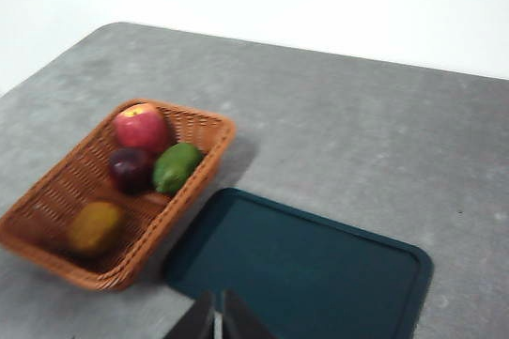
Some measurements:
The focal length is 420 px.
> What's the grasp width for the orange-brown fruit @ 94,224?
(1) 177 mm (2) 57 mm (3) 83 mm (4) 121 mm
(2) 57 mm
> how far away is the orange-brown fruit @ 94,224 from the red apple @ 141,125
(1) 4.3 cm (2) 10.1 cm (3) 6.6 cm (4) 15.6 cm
(4) 15.6 cm
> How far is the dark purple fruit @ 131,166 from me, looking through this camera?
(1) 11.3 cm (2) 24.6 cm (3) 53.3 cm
(3) 53.3 cm
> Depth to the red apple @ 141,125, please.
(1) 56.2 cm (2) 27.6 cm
(1) 56.2 cm
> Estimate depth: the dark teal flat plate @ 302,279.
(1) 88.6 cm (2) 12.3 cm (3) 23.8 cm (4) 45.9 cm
(4) 45.9 cm
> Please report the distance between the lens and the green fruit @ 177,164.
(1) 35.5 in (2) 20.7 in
(2) 20.7 in
